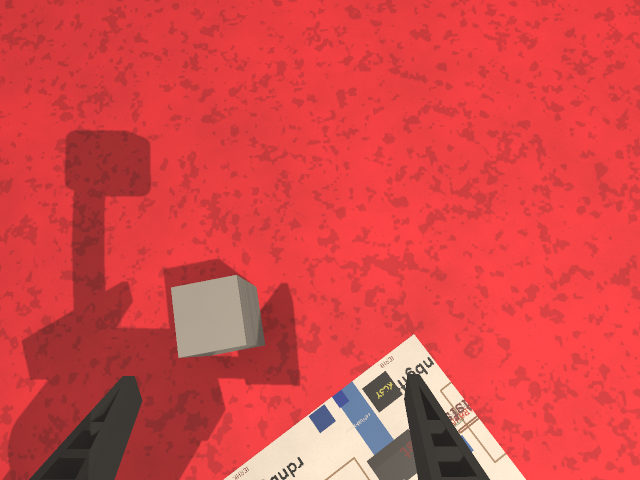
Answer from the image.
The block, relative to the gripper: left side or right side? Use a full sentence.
To line up with the block, the gripper must shift left.
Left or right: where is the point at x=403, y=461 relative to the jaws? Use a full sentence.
The side of the gripper that the point at x=403, y=461 is on is the right.
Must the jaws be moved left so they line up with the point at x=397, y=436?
no
